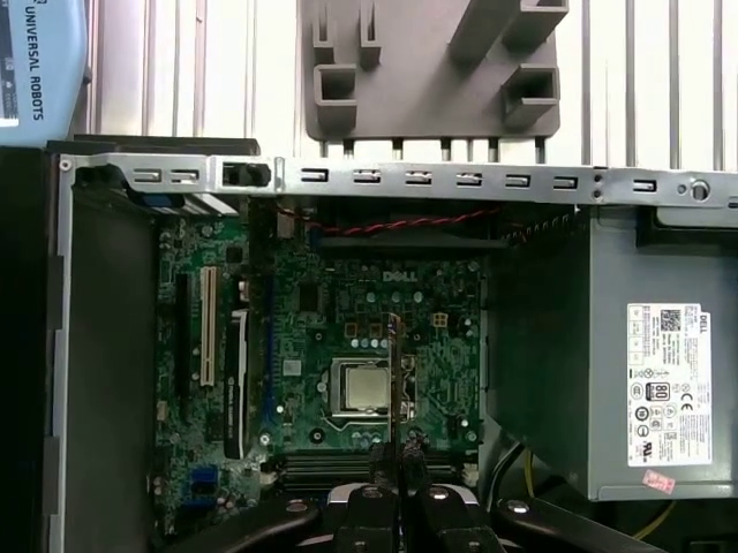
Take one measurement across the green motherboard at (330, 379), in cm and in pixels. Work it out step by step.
True size ≈ 24.2 cm
Endpoints: (157, 375), (478, 383)
Apparent size = sqrt((478 - 157)^2 + (383 - 375)^2) = 321 px
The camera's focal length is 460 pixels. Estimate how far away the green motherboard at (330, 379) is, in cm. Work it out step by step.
Distance = focal length * true size / apparent size = 460 * 24.2 / 321 = 34.7 cm
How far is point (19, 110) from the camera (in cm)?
31.3
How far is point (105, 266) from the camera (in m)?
0.266
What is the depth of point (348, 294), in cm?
35.0
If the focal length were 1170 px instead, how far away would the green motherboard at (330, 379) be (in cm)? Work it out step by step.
Distance = focal length * true size / apparent size = 1170 * 24.2 / 321 = 88.2 cm
